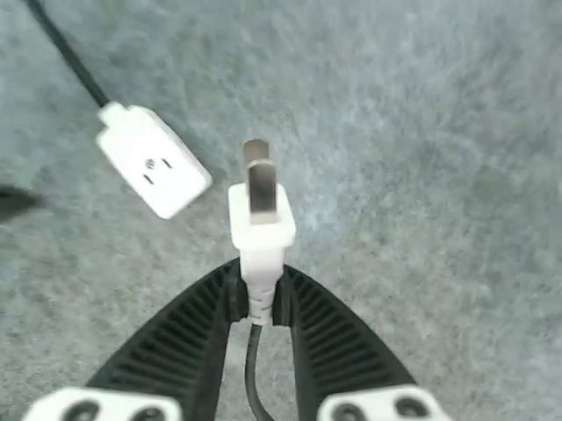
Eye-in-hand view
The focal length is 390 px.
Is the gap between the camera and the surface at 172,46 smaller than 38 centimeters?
Yes
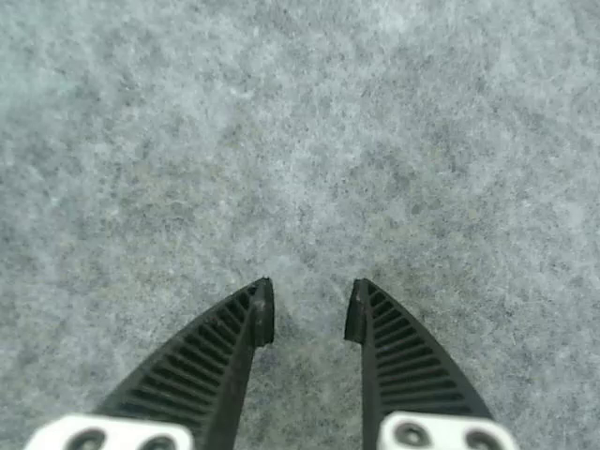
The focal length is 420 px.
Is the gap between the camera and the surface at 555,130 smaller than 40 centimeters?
Yes
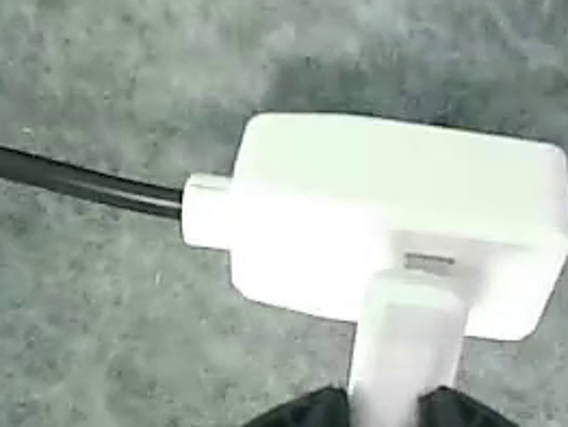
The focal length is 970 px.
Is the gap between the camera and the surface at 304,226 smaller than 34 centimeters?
Yes
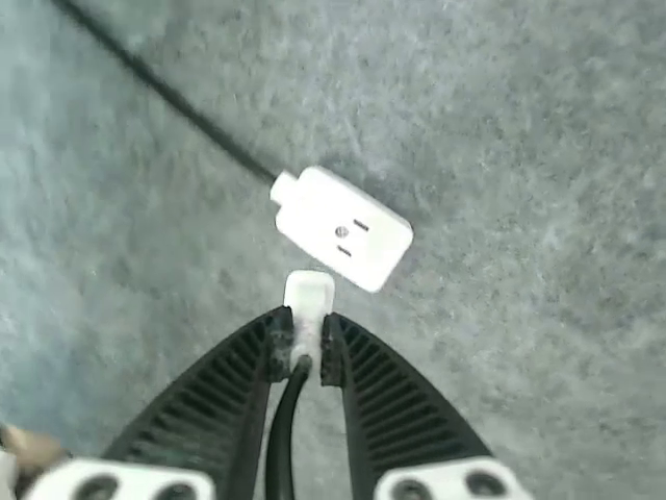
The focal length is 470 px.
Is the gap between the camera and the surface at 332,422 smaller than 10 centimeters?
No
